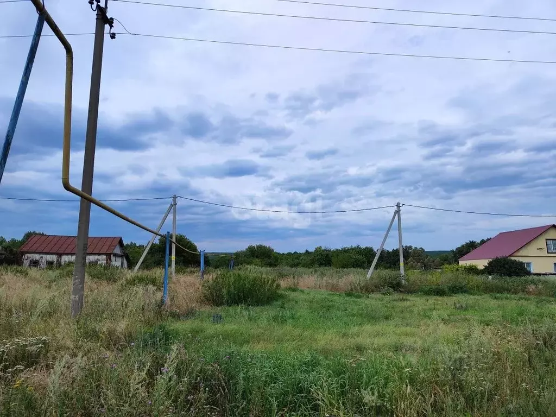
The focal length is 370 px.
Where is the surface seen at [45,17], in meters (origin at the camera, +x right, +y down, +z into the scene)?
(-2.05, -1.69, 3.30)

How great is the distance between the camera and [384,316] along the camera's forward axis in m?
9.34

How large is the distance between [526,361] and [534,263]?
40049mm

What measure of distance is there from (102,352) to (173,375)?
4.44 feet

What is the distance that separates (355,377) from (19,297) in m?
6.51

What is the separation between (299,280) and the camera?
66.2 feet

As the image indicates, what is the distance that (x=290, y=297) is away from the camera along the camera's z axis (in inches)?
531

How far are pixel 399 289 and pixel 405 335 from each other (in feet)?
39.5

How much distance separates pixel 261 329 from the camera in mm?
6824

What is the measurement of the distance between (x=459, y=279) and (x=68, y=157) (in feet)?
63.6

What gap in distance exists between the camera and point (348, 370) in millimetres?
3766

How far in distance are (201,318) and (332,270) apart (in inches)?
874

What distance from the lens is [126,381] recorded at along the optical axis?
10.2 feet

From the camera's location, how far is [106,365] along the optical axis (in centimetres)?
336

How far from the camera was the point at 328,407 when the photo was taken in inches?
125

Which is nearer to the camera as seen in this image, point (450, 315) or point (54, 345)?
point (54, 345)

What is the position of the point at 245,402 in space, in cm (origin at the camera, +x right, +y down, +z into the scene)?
(-28, 166, 320)

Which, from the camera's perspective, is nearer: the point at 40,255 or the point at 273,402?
the point at 273,402

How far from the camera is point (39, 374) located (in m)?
3.68

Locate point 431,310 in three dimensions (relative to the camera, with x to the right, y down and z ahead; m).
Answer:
(4.39, 2.92, 10.63)

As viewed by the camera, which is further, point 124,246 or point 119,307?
point 124,246

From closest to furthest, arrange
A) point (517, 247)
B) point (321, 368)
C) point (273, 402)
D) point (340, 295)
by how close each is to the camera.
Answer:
point (273, 402)
point (321, 368)
point (340, 295)
point (517, 247)

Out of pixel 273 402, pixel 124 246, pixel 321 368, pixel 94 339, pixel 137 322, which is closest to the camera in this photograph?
pixel 273 402
